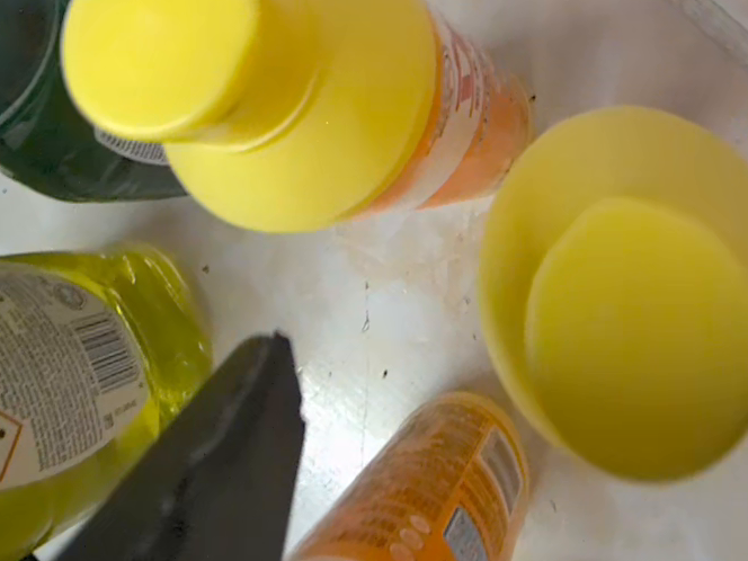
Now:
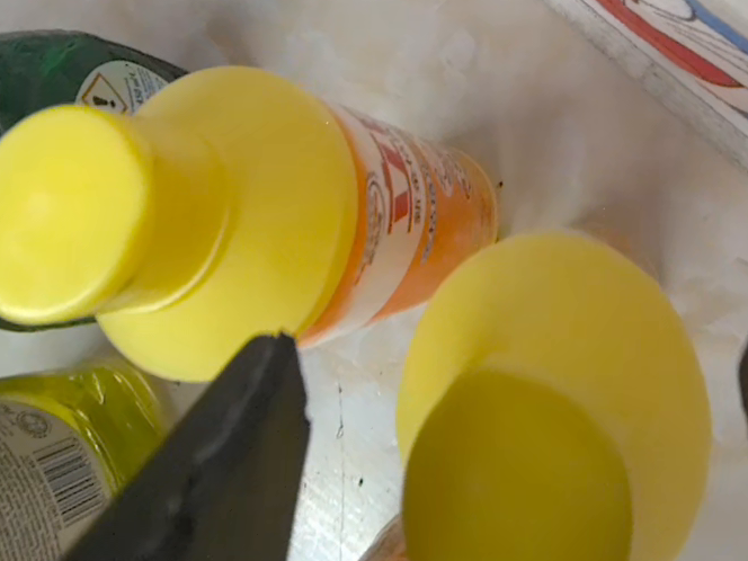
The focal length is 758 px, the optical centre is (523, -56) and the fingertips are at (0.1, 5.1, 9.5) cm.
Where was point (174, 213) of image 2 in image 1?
[275, 47]
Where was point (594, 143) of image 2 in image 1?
[629, 62]
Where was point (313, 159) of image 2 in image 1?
[399, 19]
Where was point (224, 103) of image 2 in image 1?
out of view
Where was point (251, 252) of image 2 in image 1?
[339, 103]
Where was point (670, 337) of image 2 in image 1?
out of view
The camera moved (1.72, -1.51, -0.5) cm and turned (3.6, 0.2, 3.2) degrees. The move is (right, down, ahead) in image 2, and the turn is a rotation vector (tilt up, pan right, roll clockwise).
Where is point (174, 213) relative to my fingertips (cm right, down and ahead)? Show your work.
In image 1: (275, 47)
Lens distortion: small
Corrected for the turn = (275, 47) rotated by (-3.6, -0.2, -3.2) degrees = (277, 110)
Shift in x = 277 − 174 = 103 px
Pixels from centre = 277 − 523 = -246 px
Depth = (focal length × move right − pixels from centre × move ahead) / shift = (758 × 1.72 − (-246) × (-0.5)) / 103 = (1303.76 − 123) / 103 = 1180.76 / 103 = 11.5 cm
Right of the camera ≈ -5.3 cm
Down from the camera ≈ 3.8 cm
From the fingertips = (right, down, depth) − fingertips = (-5.3, 3.8, 11.5) − (0.1, 5.1, 9.5) = (-5.4, -1.3, 2.0) cm
Between the fingers? no
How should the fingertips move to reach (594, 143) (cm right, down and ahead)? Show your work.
In image 1: (629, 62)
Lens distortion: small
Corrected for the turn = (629, 62) rotated by (-3.6, -0.2, -3.2) degrees = (635, 105)
Shift in x = 635 − 594 = 41 px
Pixels from centre = 635 − 523 = 112 px
Depth = (focal length × move right − pixels from centre × move ahead) / shift = (758 × 1.72 − 112 × (-0.5)) / 41 = (1303.76 − (-56)) / 41 = 1359.76 / 41 = 33.2 cm
Right of the camera ≈ 3.1 cm
Down from the camera ≈ 8.1 cm
From the fingertips = (right, down, depth) − fingertips = (3.1, 8.1, 33.2) − (0.1, 5.1, 9.5) = (3.0, 3.0, 23.7) cm
Between the fingers? no
